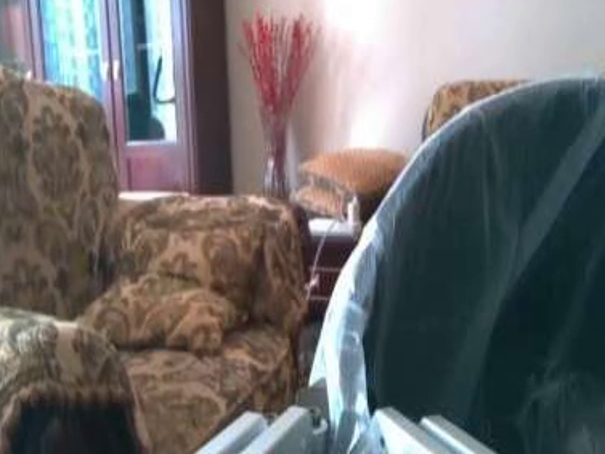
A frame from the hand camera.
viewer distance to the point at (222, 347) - 47.7 inches
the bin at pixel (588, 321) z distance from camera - 9.7 inches
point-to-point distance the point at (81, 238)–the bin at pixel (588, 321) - 56.9 inches
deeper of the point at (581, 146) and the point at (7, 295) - the point at (7, 295)
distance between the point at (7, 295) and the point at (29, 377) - 29.2 inches
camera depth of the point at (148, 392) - 40.0 inches
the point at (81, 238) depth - 58.0 inches
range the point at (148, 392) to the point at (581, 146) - 36.9 inches
